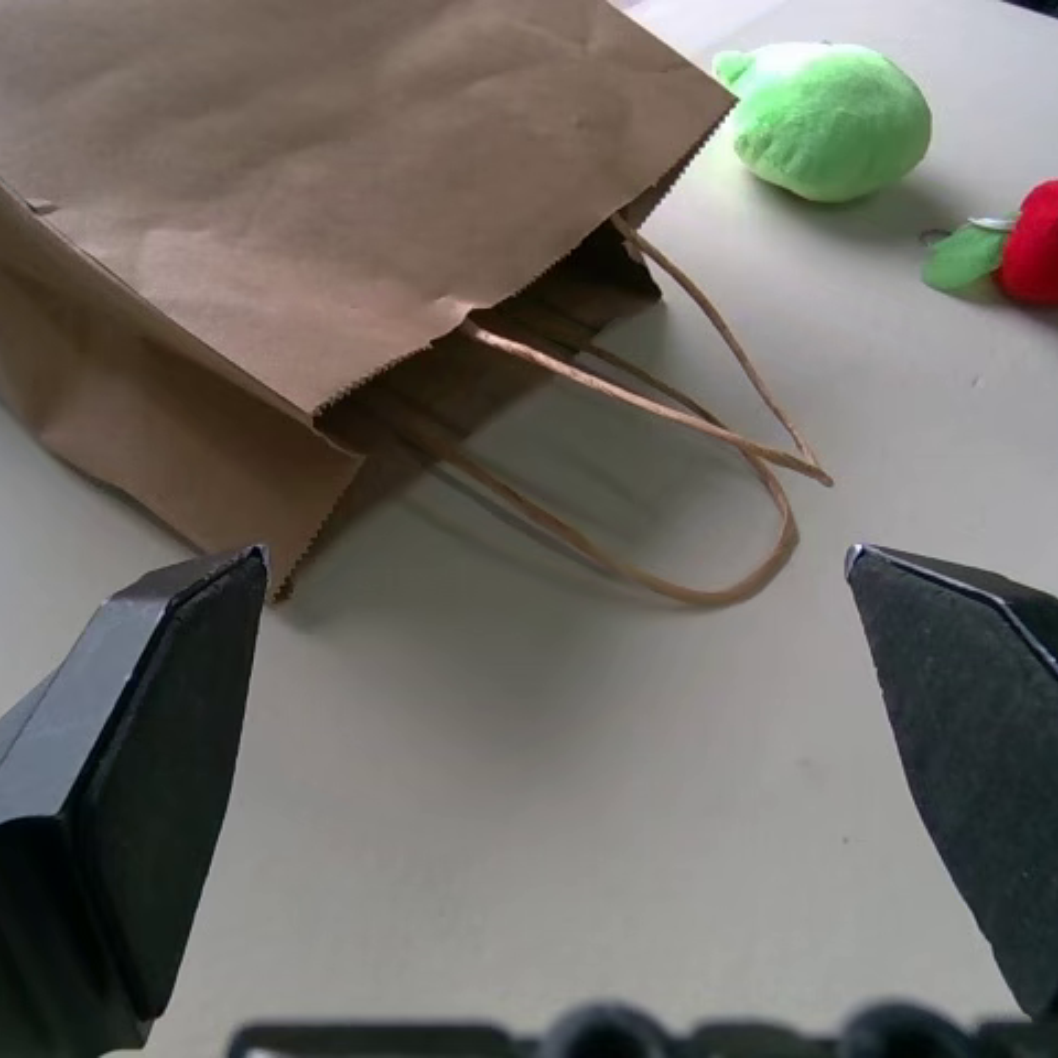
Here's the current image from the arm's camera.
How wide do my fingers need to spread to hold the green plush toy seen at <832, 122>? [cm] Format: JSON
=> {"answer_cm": 8.3}
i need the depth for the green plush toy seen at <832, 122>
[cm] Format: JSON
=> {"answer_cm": 35.1}
